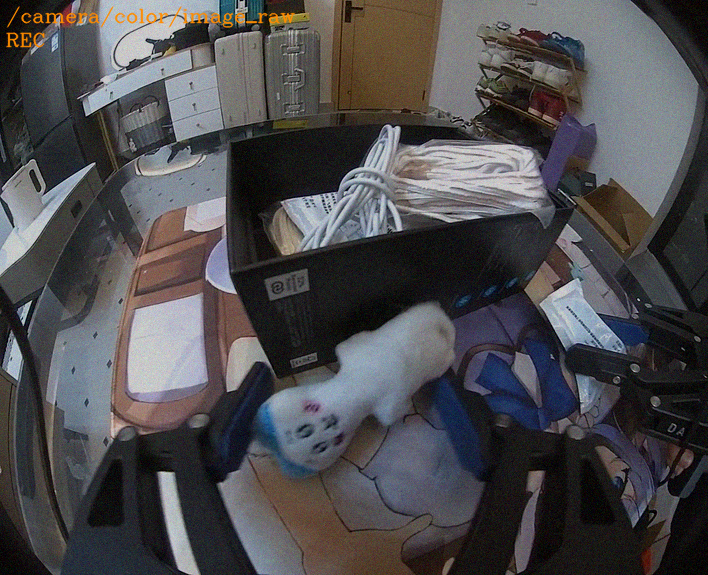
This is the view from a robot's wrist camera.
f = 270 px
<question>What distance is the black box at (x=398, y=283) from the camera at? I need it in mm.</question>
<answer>101</answer>
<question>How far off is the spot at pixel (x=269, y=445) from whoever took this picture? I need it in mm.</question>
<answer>85</answer>
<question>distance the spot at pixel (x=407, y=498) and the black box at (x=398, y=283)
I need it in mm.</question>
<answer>92</answer>
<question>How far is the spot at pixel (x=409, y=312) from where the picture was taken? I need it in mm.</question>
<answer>106</answer>
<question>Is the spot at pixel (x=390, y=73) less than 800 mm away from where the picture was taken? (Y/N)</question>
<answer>N.</answer>
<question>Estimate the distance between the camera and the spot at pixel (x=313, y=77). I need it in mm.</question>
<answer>1290</answer>
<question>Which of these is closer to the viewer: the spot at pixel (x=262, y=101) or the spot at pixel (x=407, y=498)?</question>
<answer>spot at pixel (x=407, y=498)</answer>
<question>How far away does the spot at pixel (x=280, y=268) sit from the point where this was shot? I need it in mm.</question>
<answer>74</answer>
